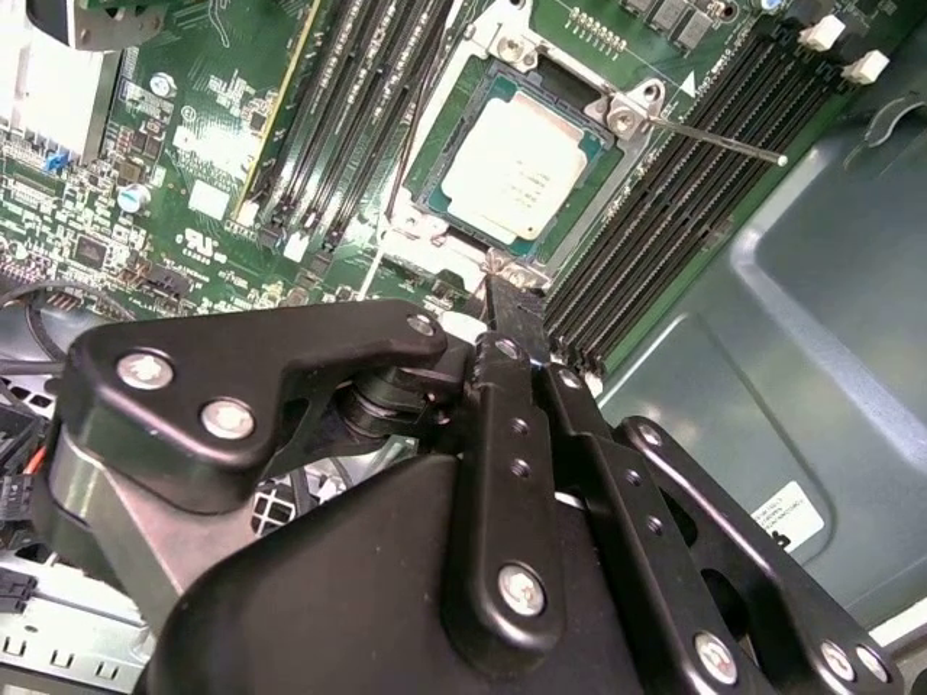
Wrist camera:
Operator: What translation vector, in inches, points from the camera to the cpu? Axes: x forward, y right, z up.
Robot: (8.1, 0.8, 2.4)
Operator: Report x, y, z in inches for the thin locking lever, relative to the camera, with axes x forward, y right, z up.
Robot: (6.3, 2.8, 2.3)
